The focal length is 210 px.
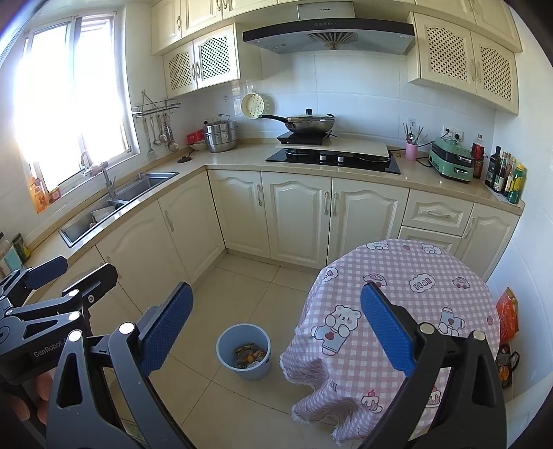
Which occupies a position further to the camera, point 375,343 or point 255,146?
point 255,146

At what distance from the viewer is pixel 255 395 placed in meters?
0.804

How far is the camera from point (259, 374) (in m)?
0.818

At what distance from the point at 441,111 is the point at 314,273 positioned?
1.510 m

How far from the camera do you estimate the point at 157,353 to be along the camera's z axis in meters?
0.074

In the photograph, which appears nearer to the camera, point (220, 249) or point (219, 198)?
point (219, 198)

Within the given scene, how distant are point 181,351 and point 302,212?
1.114 meters

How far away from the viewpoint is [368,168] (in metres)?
1.013

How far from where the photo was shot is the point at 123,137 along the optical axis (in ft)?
4.134

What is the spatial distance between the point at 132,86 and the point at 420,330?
1.888 m

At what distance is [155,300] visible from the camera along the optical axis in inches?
41.70

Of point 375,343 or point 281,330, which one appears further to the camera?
point 281,330

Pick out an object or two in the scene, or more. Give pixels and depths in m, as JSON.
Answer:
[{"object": "round table", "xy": [412, 302], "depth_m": 0.439}]

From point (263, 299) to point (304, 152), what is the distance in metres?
0.975

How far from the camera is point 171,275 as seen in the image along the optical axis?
118.1 cm

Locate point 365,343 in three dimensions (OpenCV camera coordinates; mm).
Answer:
(191, 256, 377)

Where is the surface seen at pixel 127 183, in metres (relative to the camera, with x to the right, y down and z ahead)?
(-1.083, -0.297, 1.252)

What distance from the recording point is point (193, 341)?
108.6cm
